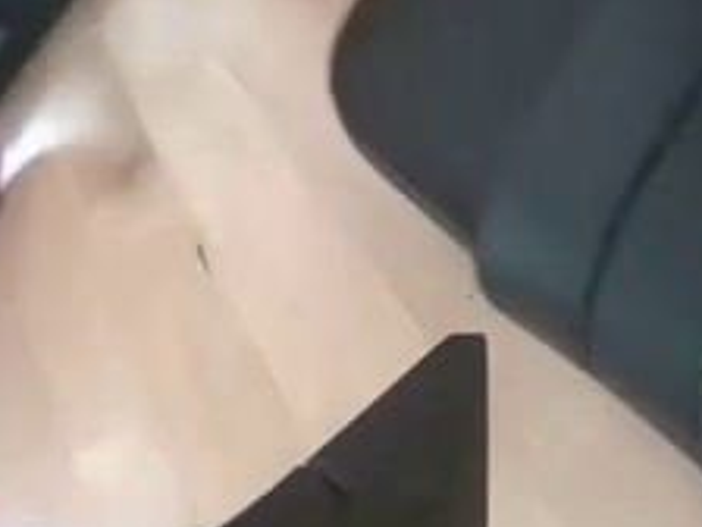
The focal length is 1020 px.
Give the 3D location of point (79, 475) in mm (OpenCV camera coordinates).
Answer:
(-94, 75, 389)

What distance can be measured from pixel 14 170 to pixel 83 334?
172 millimetres

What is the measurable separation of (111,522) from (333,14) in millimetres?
194

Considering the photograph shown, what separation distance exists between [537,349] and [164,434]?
0.517ft

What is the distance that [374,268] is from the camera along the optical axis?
0.31 meters

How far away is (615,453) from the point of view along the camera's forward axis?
21.7cm

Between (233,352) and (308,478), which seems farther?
(233,352)

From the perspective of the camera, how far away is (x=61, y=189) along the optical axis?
1.680 ft

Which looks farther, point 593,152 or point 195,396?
point 195,396

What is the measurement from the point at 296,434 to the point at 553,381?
9.4 cm

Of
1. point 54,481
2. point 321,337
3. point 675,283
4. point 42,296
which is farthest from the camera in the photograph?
point 42,296

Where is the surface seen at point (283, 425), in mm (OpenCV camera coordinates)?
(-18, 47, 310)

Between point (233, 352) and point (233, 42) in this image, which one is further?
point (233, 42)

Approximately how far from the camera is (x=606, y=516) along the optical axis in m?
0.21

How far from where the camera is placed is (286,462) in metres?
0.30

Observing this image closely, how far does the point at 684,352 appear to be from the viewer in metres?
0.15

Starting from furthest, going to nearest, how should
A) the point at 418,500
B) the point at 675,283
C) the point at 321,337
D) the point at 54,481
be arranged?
the point at 54,481 → the point at 321,337 → the point at 675,283 → the point at 418,500

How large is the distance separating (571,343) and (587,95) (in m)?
0.04

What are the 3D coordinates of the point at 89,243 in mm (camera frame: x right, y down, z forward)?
(-110, -9, 463)

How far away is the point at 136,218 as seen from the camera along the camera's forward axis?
1.442 ft

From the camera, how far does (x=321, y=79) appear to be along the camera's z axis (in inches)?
14.71

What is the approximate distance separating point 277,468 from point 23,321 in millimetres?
218

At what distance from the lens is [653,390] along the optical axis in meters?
0.15
